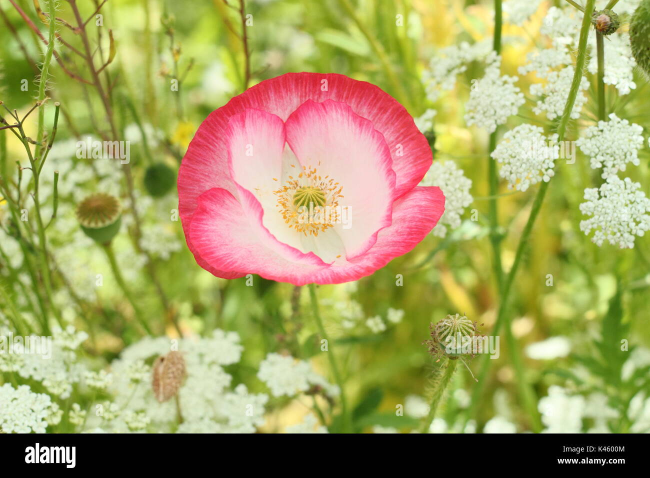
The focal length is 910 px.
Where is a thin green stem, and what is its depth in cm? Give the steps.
Pixel: (331, 360)
Edges: (311, 283), (351, 430)
Span in the image = √((351 − 311)² + (430 − 283)²) = 152 px
Real span ≈ 4.7 cm
Distance from the camera = focal length × real span / span in the image = 910 × 4.7 / 152 = 28.1 cm
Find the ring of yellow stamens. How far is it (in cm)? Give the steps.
Pixel: (309, 201)
Edges: (274, 177), (332, 226)
Span in the image = √((332 − 274)² + (226 − 177)²) = 76 px
Real span ≈ 2.2 cm
Distance from the camera = focal length × real span / span in the image = 910 × 2.2 / 76 = 26.3 cm
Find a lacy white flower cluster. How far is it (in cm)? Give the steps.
Pixel: (193, 394)
Edges: (110, 393), (266, 395)
Span in the image = √((266 − 110)² + (395 − 393)²) = 156 px
Real span ≈ 5.1 cm
Distance from the camera = focal length × real span / span in the image = 910 × 5.1 / 156 = 29.8 cm
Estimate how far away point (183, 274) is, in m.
0.383
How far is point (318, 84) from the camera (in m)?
0.258
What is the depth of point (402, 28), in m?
0.348
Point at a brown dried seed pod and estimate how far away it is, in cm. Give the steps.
Pixel: (168, 375)
Edges: (160, 401), (175, 351)
Span in the image = √((175 − 160)² + (401 − 351)²) = 52 px
Real span ≈ 1.6 cm
Distance from the camera = focal length × real span / span in the image = 910 × 1.6 / 52 = 28.0 cm
